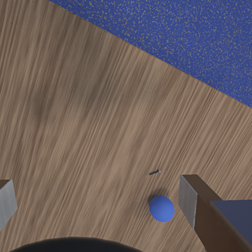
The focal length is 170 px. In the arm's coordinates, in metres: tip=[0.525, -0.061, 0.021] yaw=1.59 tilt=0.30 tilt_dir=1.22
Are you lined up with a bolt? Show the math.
Bolt: at (155, 172)
Going straight down, the gripper lands at: (76, 131)
Error right in the image ≈ 0.117 m
Error up in the image ≈ -0.086 m
Image right, in the arm's axes = (cos(yaw), sin(yaw)) = (cos(1.59), sin(1.59)) = (-0.019, 1.000)
Image up, in the arm's axes = (-sin(yaw), cos(yaw)) = (-1.000, -0.019)
Move = error right · image right + error up · image up = 0.117 · (-0.019, 1.000) + (-0.086) · (-1.000, -0.019) = (0.084, 0.119) m
New position = tip + move = (0.525, -0.061) + (0.084, 0.119) = (0.609, 0.058) m
Distance to move = √(0.084² + 0.119²) = 0.146 m
Lined up (within 0.02 m)? 0.146 ≥ 0.02, so no
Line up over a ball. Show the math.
Ball: at (162, 208)
Going straight down, the gripper lands at: (76, 131)
Error right in the image ≈ 0.115 m
Error up in the image ≈ -0.132 m
Image right, in the arm's axes = (cos(yaw), sin(yaw)) = (cos(1.59), sin(1.59)) = (-0.019, 1.000)
Image up, in the arm's axes = (-sin(yaw), cos(yaw)) = (-1.000, -0.019)
Move = error right · image right + error up · image up = 0.115 · (-0.019, 1.000) + (-0.132) · (-1.000, -0.019) = (0.130, 0.118) m
New position = tip + move = (0.525, -0.061) + (0.130, 0.118) = (0.655, 0.057) m
Distance to move = √(0.130² + 0.118²) = 0.176 m
Already lined up (within 0.02 m)? 0.176 ≥ 0.02, so no
